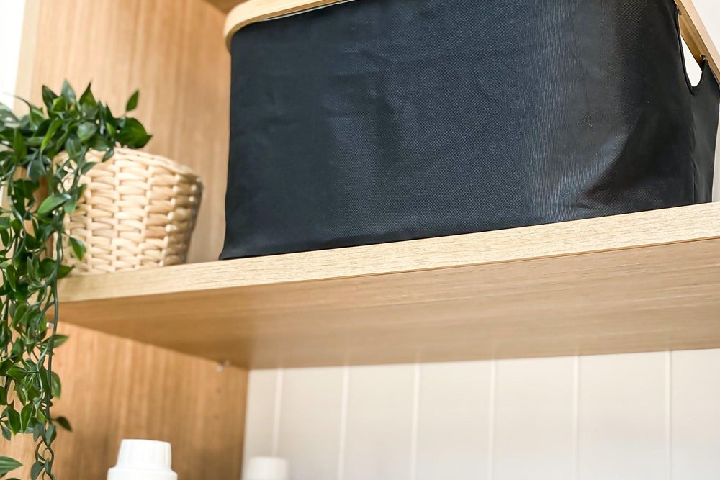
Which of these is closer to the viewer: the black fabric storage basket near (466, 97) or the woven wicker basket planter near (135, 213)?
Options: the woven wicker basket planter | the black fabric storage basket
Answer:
the black fabric storage basket
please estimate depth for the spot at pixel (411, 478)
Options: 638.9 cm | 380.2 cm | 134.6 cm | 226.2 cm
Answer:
134.6 cm
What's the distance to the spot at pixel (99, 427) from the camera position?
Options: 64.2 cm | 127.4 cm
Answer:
127.4 cm
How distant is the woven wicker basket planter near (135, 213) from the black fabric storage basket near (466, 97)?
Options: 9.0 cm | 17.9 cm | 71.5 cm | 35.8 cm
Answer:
35.8 cm
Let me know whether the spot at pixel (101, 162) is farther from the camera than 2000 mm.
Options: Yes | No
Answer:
No
